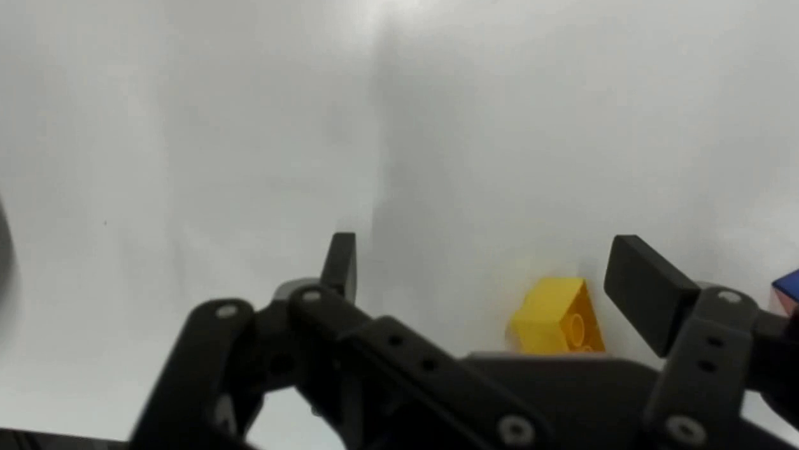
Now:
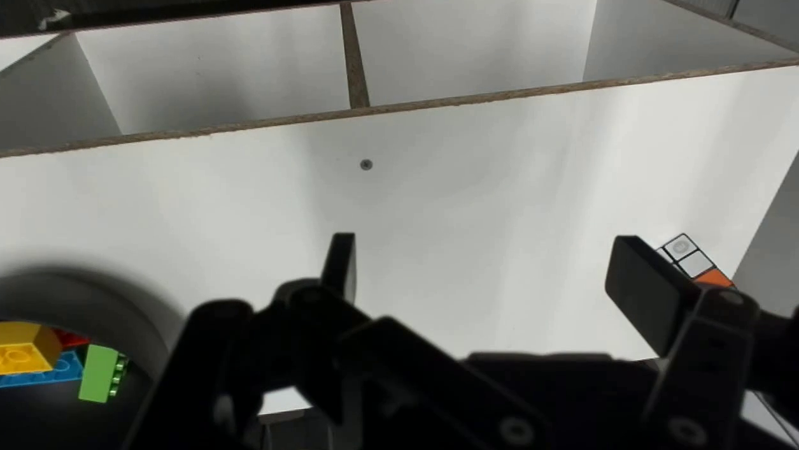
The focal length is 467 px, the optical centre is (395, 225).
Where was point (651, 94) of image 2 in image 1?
out of view
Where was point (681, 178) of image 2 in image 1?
out of view
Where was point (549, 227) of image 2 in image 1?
[642, 140]
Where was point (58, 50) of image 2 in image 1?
out of view
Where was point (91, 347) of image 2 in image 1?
out of view
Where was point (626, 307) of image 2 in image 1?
on the gripper
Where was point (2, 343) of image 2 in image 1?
out of view
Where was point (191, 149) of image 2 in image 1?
out of view
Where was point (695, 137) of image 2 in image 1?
out of view
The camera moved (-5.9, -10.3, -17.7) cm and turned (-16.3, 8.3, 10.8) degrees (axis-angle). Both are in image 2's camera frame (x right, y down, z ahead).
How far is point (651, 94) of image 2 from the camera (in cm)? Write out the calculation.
Same point in image 1: out of view, so can't triangulate
Estimated depth ≈ 29.6 cm
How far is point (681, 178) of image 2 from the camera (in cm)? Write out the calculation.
Same point in image 1: out of view, so can't triangulate
Estimated depth ≈ 34.0 cm
